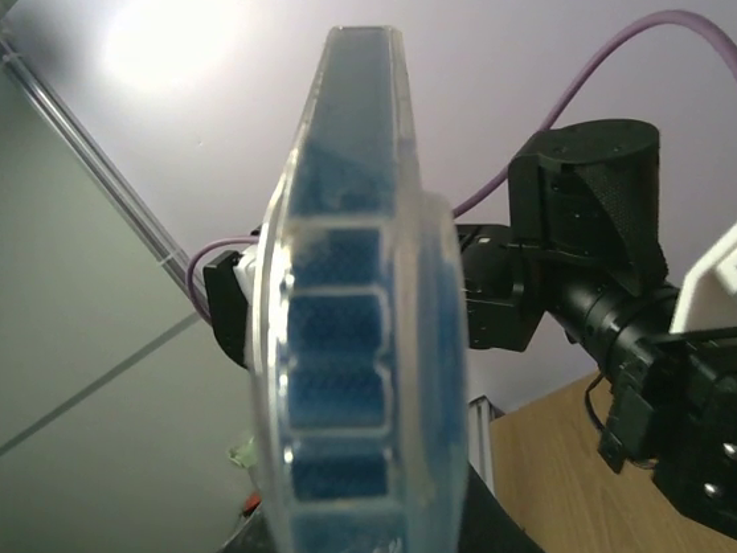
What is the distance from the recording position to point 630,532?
20.08 inches

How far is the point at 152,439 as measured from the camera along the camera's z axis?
103.9cm

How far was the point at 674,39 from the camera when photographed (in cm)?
63.8

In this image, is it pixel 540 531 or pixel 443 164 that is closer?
pixel 540 531

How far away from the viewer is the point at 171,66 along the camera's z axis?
2.463ft

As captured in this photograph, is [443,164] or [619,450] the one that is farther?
[443,164]

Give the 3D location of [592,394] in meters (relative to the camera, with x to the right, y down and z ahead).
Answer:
(0.313, 0.165, 0.720)

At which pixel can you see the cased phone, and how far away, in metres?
(355, 344), 0.050 metres

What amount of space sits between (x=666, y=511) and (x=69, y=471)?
1112 mm

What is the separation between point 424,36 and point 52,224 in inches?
27.30

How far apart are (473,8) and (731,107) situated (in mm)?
360

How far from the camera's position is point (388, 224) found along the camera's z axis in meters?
0.053

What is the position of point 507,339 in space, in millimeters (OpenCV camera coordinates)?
(83, 38, 311)

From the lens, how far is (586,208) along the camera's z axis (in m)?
0.250

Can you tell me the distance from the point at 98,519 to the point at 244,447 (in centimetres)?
50.4

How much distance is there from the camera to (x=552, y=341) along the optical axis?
0.821 m

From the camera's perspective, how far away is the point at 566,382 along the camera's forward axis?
0.835 meters
